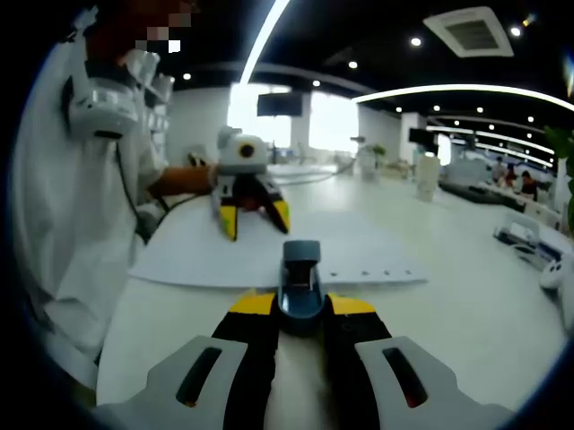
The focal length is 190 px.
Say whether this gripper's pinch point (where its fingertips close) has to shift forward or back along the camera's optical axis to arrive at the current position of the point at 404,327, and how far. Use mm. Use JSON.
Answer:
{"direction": "back", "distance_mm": 28}

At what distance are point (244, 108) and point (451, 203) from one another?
15.191 ft

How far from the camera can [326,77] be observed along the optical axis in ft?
12.431

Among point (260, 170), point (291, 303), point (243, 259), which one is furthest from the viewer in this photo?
point (260, 170)

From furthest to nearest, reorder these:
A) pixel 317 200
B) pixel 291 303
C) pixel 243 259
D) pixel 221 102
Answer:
pixel 221 102 > pixel 317 200 > pixel 243 259 > pixel 291 303

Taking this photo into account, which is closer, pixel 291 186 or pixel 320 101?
pixel 291 186

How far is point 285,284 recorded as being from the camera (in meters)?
0.119

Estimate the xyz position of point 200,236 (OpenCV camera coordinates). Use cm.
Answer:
(-12.6, 3.5, 22.2)

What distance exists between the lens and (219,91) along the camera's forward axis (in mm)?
3658

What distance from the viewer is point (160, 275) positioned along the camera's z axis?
0.452 feet

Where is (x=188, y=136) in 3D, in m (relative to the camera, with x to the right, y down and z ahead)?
(-2.527, -1.678, 3.682)

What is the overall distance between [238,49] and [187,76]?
1571 mm

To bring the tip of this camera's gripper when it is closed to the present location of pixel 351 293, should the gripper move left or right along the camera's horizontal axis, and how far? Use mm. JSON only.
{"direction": "right", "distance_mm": 32}

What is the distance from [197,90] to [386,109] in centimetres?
562.3

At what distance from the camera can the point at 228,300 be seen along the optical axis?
0.126m

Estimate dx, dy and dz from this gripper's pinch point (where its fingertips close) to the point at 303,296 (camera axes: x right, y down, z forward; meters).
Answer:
(-0.008, -0.001, -0.019)

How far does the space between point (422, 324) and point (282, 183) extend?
524 mm

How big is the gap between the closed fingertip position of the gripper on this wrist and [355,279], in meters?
0.051

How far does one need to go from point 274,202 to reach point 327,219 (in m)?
0.093

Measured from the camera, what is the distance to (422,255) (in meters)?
0.191

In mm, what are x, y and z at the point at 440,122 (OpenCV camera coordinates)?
(4664, -2828, 4443)

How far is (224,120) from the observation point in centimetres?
391.5

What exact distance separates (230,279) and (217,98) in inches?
189.83

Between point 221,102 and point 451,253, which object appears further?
point 221,102

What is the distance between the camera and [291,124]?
445.7 centimetres

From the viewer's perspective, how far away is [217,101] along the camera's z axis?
3.724 m

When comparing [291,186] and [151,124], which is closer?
[291,186]
